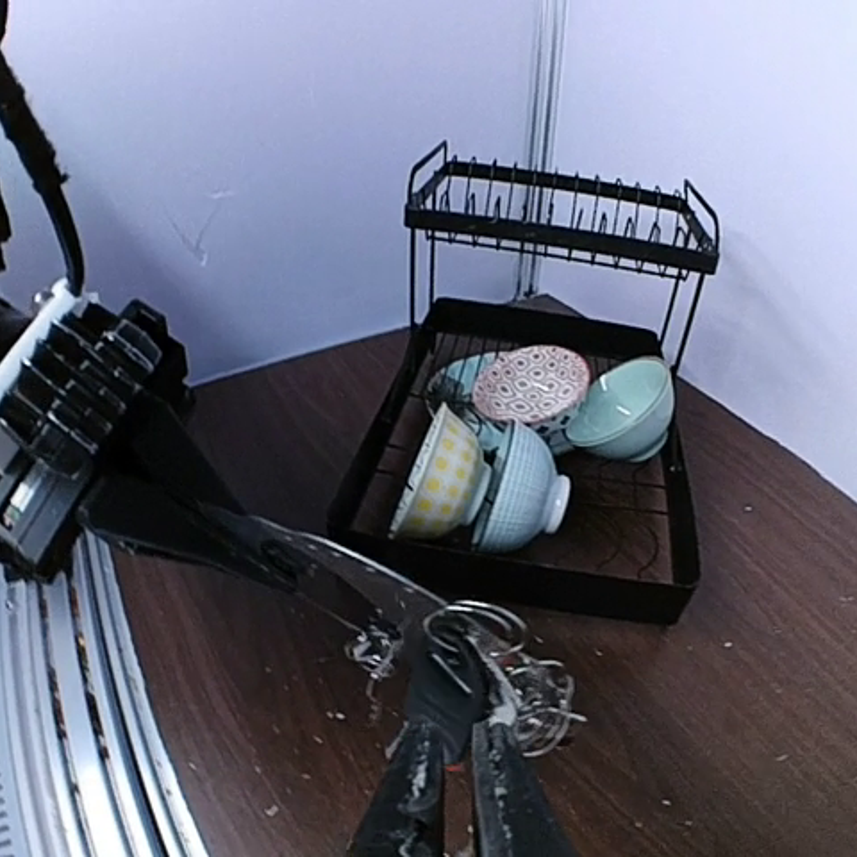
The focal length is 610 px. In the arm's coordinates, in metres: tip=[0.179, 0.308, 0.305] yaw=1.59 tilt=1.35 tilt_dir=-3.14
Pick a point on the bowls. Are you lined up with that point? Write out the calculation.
Bowls: pixel (520, 449)
Where the gripper would land if lowered straight down: below the image
Error right in the image ≈ 0.062 m
Error up in the image ≈ 0.309 m
Image right, in the arm's axes = (cos(yaw), sin(yaw)) = (cos(1.59), sin(1.59)) = (-0.019, 1.000)
Image up, in the arm's axes = (-sin(yaw), cos(yaw)) = (-1.000, -0.019)
Move = error right × image right + error up × image up = 0.062 × (-0.019, 1.000) + 0.309 × (-1.000, -0.019) = (-0.310, 0.056) m
New position = tip + move = (0.179, 0.308) + (-0.310, 0.056) = (-0.131, 0.364) m
Distance to move = √((-0.310)² + 0.056²) = 0.315 m
Lined up (within 0.02 m)? 0.315 ≥ 0.02, so no
